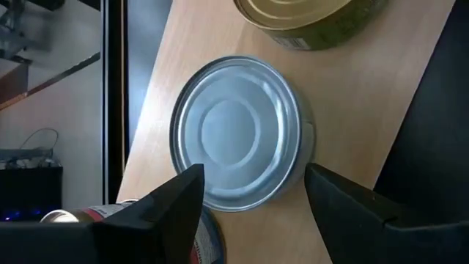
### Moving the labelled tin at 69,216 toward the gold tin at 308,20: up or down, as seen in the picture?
up

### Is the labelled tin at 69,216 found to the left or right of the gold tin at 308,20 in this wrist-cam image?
left

